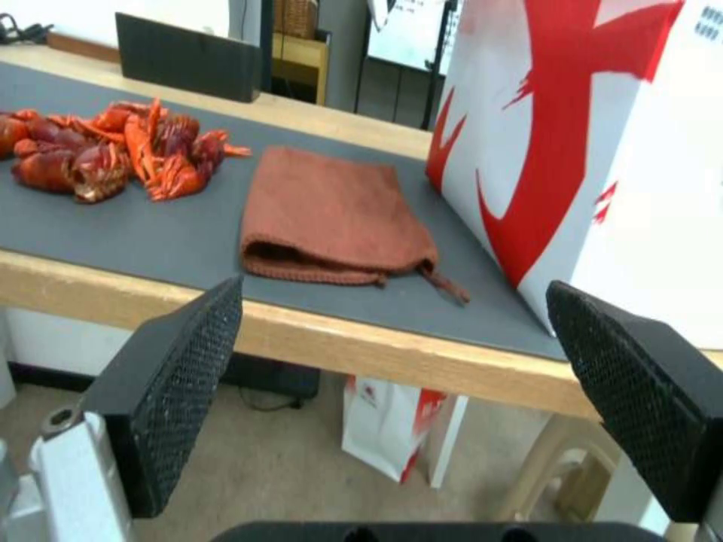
Does this frame include the towel? Write 1 for yes and 0 for no.

1

Where in the image do you see a shrimp, and how far from the camera (in centimetres)?

column 113, row 151, 27.8 cm

Nearer to camera: the bag at pixel column 602, row 135, or the spot at pixel column 106, row 83? Reply in plain English.

Looks like the bag at pixel column 602, row 135.

